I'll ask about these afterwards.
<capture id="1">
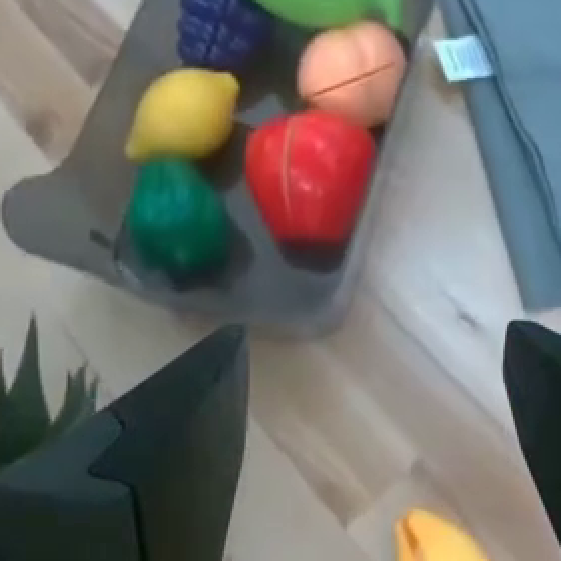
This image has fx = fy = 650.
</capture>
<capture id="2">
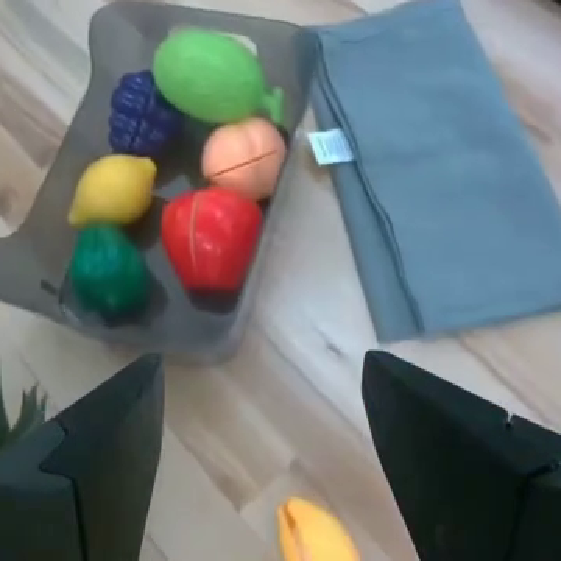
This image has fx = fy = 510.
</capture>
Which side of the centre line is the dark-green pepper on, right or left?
Left
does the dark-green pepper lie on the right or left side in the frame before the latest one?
Left
